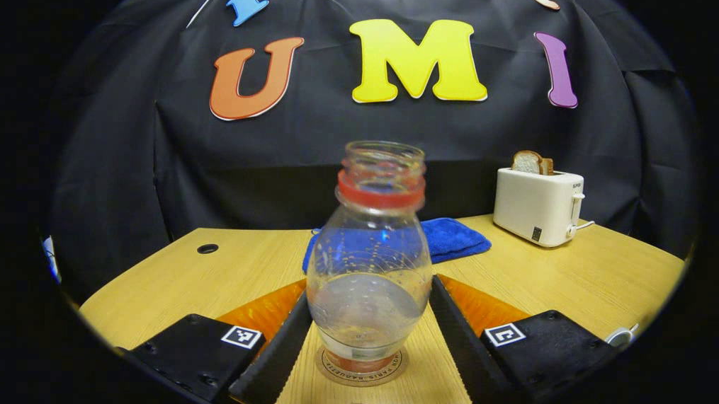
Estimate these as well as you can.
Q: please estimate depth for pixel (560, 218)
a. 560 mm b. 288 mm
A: b. 288 mm
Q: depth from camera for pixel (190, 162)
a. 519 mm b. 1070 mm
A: a. 519 mm
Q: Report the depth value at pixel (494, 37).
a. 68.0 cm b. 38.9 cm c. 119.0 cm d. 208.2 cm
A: b. 38.9 cm
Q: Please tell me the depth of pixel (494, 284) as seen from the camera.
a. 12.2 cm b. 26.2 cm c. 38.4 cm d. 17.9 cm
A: b. 26.2 cm
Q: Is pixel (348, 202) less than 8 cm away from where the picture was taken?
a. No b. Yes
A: a. No
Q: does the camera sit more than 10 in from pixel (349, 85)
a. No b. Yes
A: b. Yes
